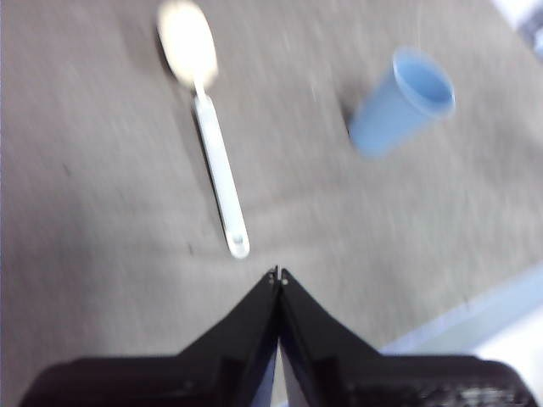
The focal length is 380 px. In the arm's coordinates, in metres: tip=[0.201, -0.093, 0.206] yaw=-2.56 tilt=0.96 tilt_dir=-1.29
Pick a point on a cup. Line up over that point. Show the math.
Cup: at (399, 102)
Spot straight below the gripper: (177, 366)
Error right in the image ≈ 0.176 m
Error up in the image ≈ 0.248 m
Image right, in the arm's axes = (cos(yaw), sin(yaw)) = (cos(-2.56), sin(-2.56)) = (-0.836, -0.549)
Image up, in the arm's axes = (-sin(yaw), cos(yaw)) = (0.549, -0.836)
Move = error right × image right + error up × image up = 0.176 × (-0.836, -0.549) + 0.248 × (0.549, -0.836) = (-0.011, -0.304) m
Goal = tip + move = (0.201, -0.093) + (-0.011, -0.304) = (0.190, -0.397) m
Length of the move = √((-0.011)² + (-0.304)²) = 0.304 m
Already lined up (within 0.02 m)? 0.304 ≥ 0.02, so no
